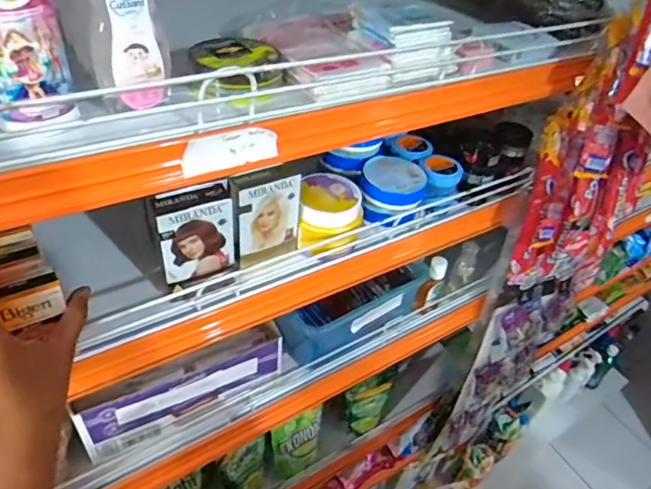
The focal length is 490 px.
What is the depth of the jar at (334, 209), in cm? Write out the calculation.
Edges: (332, 173), (332, 255)
Real span ≈ 9.2 cm
Span in pixels = 255 − 173 = 82 px
Depth = focal length × real span / span in pixels = 490 × 9.2 / 82 = 55.0 cm
